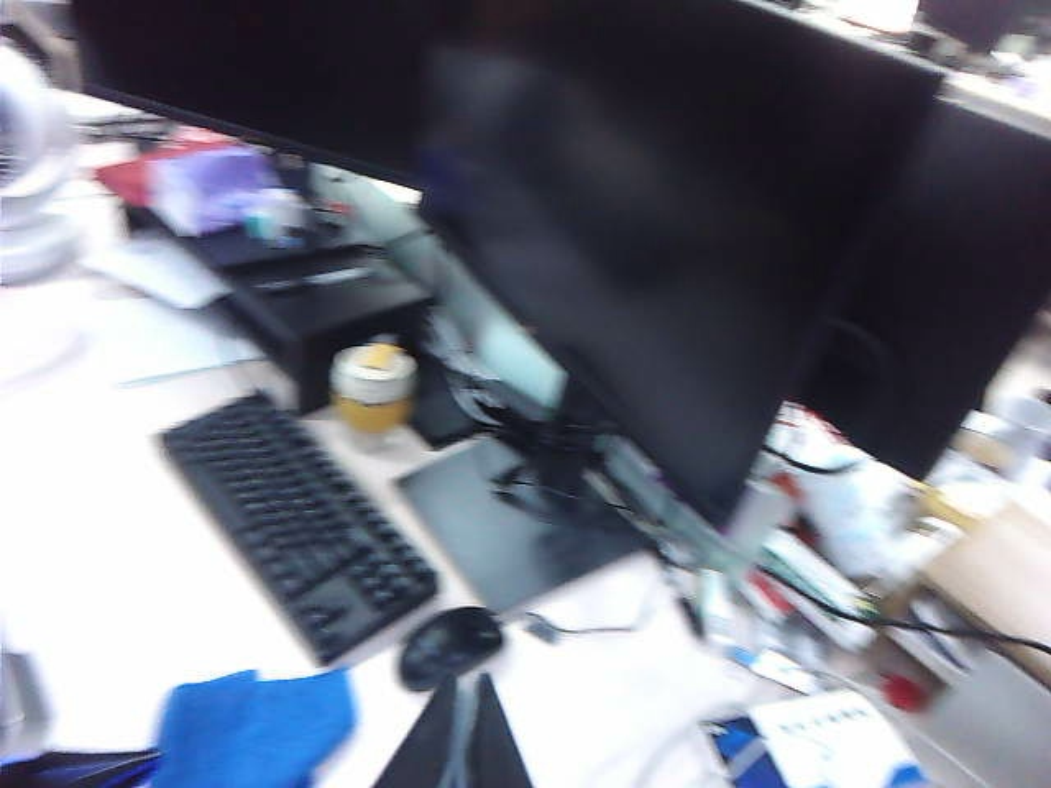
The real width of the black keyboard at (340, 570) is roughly 5.0 inches.
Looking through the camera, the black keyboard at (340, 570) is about 29.0 inches away.
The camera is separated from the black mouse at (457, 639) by 27.3 inches.
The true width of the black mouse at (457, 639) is 2.3 inches.
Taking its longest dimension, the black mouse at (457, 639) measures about 4.1 inches.
